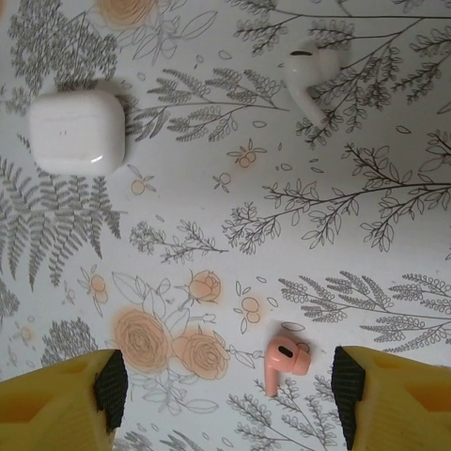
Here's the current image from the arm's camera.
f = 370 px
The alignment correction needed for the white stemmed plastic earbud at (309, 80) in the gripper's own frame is 3 centimeters to the right and 6 centimeters up.
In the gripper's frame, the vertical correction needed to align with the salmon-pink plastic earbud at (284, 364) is 6 centimeters down.
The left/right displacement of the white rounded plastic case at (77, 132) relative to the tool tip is 8 centimeters to the left.
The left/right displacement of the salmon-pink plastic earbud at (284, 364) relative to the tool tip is 3 centimeters to the right.
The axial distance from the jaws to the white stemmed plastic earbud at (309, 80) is 9 centimeters.
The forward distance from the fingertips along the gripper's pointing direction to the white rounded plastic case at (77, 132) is 12 centimeters.
